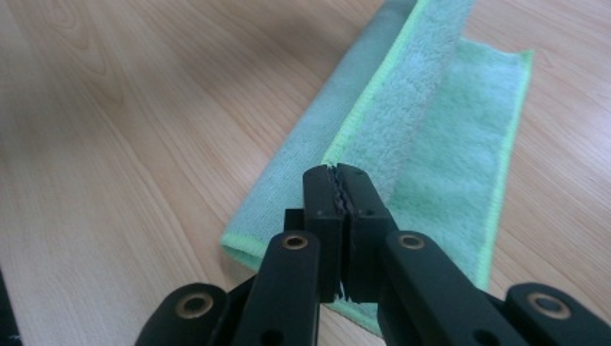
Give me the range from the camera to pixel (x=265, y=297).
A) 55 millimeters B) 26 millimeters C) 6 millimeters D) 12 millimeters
A

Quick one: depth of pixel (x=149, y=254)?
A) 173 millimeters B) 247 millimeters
A

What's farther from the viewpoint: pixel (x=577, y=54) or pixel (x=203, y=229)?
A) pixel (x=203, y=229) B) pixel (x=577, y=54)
B

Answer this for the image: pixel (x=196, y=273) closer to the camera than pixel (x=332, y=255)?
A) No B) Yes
A

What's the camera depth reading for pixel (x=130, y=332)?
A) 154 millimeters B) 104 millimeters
A

